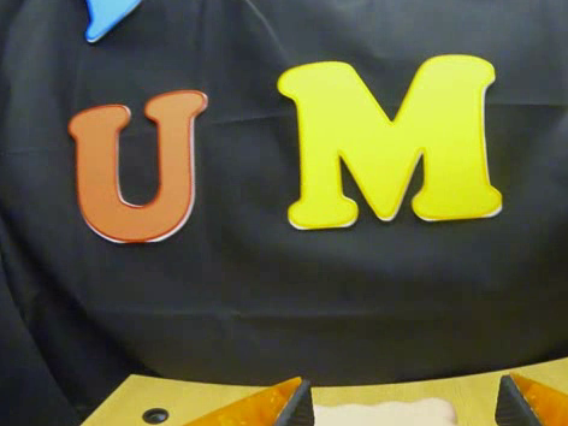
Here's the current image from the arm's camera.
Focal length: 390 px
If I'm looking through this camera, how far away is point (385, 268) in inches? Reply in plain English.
From the lens, point (385, 268) is about 22.0 inches away.
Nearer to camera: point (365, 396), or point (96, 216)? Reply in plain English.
In the depth comparison of point (365, 396) and point (96, 216), the closer one is point (365, 396).
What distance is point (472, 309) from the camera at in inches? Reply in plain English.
The depth at point (472, 309) is 21.4 inches.
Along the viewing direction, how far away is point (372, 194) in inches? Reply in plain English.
From the lens, point (372, 194) is about 21.5 inches away.
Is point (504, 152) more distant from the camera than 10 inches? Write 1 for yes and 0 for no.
1
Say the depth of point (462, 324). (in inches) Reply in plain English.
Looking through the camera, point (462, 324) is about 21.7 inches away.
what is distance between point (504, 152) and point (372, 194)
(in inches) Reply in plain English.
Measured point to point, point (504, 152) and point (372, 194) are 8.5 inches apart.
